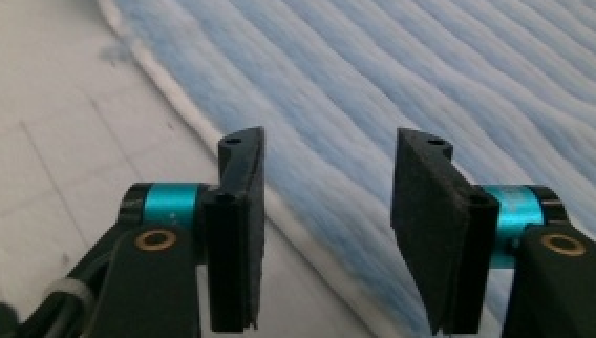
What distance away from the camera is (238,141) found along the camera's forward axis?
0.305 feet

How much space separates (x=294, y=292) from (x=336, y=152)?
0.158 feet

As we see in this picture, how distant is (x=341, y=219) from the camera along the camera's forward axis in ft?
0.432

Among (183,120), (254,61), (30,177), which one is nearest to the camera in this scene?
(30,177)

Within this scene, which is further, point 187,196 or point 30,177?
point 30,177

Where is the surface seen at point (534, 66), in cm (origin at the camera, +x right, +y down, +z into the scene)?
(10.2, -4.5, 19.7)

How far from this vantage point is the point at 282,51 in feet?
0.546

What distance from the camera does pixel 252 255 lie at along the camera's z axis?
0.256 feet

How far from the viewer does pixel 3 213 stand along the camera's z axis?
111mm

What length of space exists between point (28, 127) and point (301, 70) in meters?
0.089

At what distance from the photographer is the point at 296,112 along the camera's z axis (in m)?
0.151

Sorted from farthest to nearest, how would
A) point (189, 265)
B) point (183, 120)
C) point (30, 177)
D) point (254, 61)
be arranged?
point (254, 61) → point (183, 120) → point (30, 177) → point (189, 265)

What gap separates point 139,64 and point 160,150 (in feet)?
0.118

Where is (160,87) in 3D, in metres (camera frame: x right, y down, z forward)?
(-0.044, -0.026, 0.144)

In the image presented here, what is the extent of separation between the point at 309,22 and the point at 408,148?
10.1 cm

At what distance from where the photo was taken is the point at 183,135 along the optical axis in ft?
0.446

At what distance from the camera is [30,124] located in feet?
0.414

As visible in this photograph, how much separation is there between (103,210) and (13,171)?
0.087ft

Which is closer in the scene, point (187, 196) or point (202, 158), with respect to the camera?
point (187, 196)

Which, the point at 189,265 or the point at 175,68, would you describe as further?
the point at 175,68

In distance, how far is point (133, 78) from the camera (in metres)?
0.144

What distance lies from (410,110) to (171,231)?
11.5 cm

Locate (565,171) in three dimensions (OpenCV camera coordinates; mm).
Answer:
(95, 1, 164)
